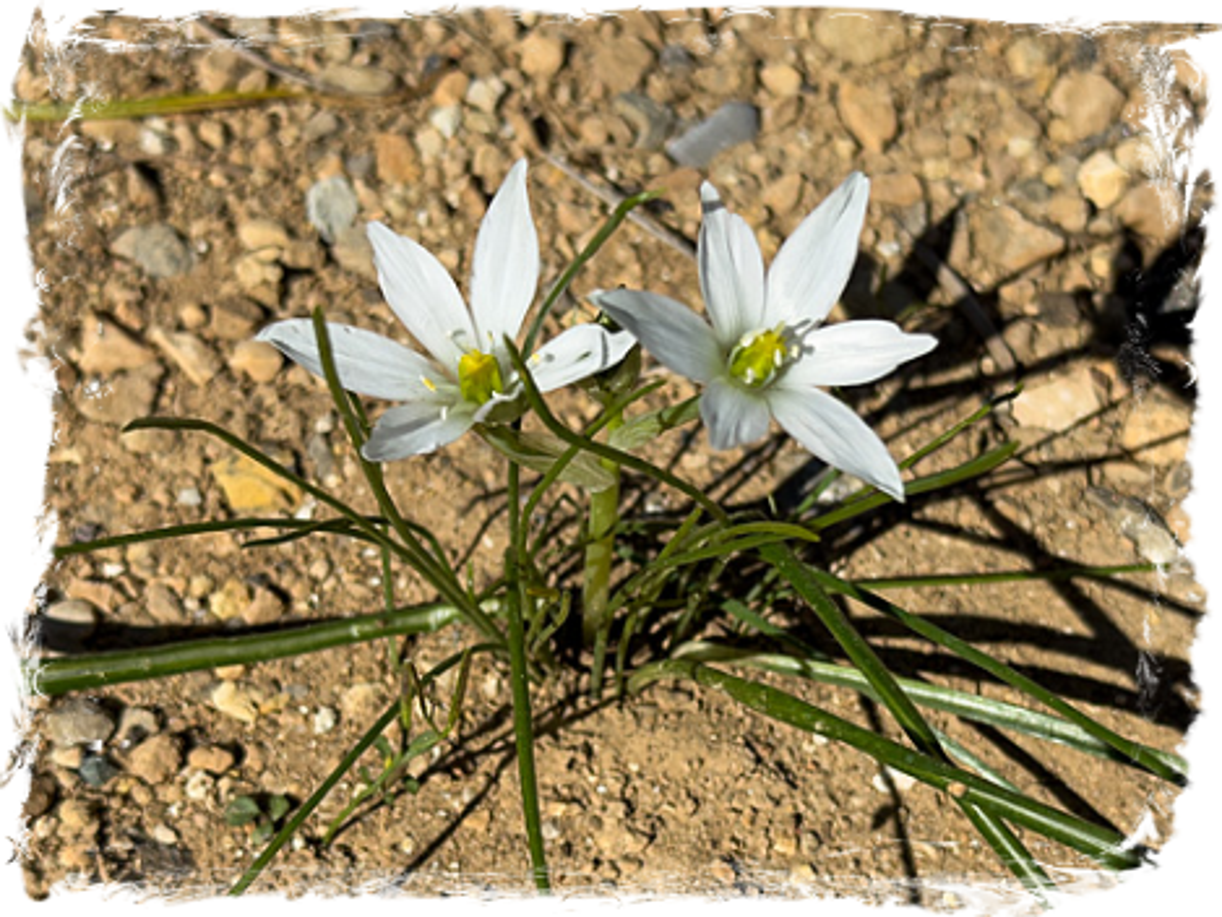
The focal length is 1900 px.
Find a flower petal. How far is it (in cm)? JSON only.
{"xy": [504, 264], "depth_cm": 17.7}
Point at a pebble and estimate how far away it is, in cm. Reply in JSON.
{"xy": [1137, 524], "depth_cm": 22.5}
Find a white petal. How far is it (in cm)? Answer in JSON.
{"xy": [358, 360], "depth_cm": 17.1}
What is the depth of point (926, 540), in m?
0.223
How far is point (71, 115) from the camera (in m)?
0.246
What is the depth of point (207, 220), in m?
0.243
